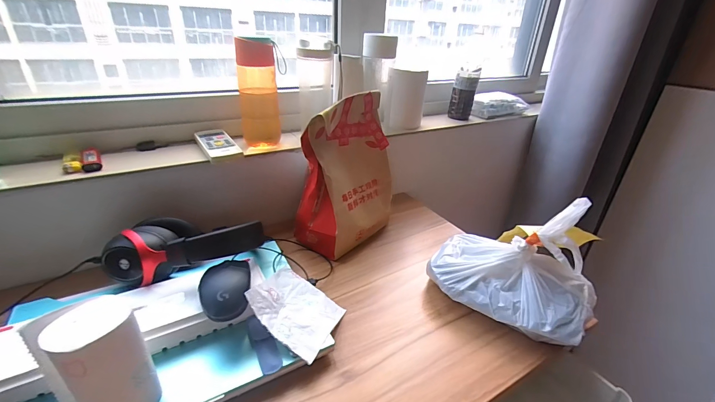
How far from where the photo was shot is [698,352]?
964 millimetres

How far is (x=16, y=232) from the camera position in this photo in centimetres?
59.8

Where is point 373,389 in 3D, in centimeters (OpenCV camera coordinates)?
(2.0, 22.8, 39.9)

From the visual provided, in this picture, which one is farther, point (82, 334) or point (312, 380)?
point (312, 380)

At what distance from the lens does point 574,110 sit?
0.889 m

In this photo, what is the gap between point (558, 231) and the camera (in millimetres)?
426

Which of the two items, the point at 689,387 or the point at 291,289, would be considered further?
the point at 689,387

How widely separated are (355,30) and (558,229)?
0.582 metres

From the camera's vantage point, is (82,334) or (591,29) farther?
(591,29)

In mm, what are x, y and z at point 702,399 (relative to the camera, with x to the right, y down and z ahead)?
(1002, 578, 958)

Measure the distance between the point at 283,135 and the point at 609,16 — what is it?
0.811 metres

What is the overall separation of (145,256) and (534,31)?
3.973ft

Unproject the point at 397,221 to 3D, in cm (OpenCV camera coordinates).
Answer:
(8.9, 4.6, 74.1)

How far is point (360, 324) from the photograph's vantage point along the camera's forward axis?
1.573ft

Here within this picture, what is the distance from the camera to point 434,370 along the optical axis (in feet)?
1.394

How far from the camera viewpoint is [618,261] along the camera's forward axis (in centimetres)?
112.4

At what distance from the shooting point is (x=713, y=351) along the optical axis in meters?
0.937

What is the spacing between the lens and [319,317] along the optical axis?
17.89 inches

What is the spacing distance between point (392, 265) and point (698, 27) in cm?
99.1

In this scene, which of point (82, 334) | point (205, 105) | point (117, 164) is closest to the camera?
point (82, 334)

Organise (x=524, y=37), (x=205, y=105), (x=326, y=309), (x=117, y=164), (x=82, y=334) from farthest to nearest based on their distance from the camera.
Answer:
1. (x=205, y=105)
2. (x=524, y=37)
3. (x=117, y=164)
4. (x=326, y=309)
5. (x=82, y=334)

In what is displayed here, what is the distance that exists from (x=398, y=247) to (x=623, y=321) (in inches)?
38.86

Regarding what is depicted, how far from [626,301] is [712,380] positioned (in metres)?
0.266
